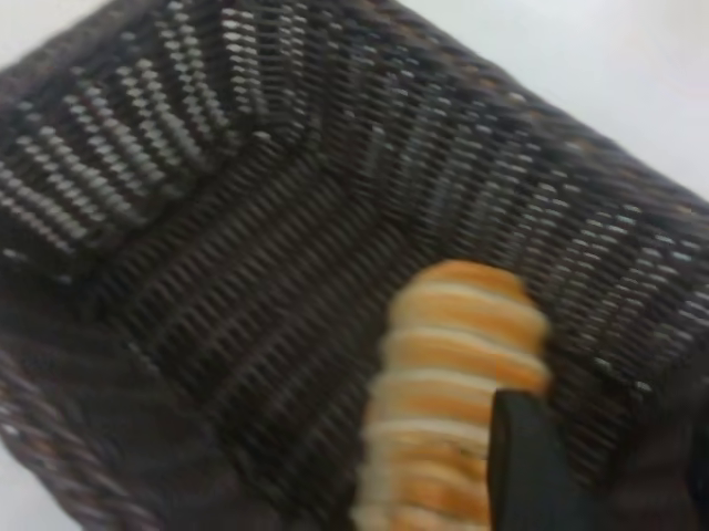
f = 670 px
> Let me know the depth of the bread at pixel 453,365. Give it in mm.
241mm.
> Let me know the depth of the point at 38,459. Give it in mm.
190mm.
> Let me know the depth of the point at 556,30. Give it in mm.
396mm.
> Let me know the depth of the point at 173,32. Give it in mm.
278mm.
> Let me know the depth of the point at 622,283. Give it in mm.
249mm.
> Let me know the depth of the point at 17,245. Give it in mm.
281mm.
